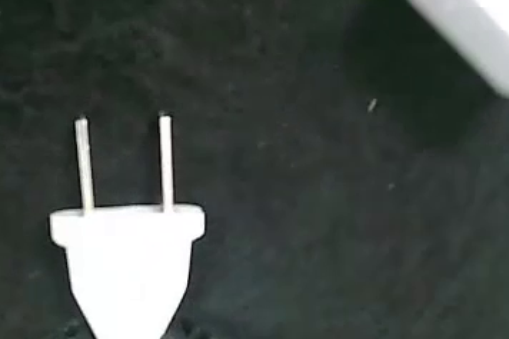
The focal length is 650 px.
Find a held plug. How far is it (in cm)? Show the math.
Location: (129, 261)
Opposite edges: (71, 287), (191, 247)
Span in the image = √((191 − 71)² + (287 − 247)²) = 126 px
Actual span ≈ 2.1 cm
Distance = focal length × actual span / span in the image = 650 × 2.1 / 126 = 10.8 cm
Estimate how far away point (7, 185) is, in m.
0.107
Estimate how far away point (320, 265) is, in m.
0.117
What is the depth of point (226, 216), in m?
0.112
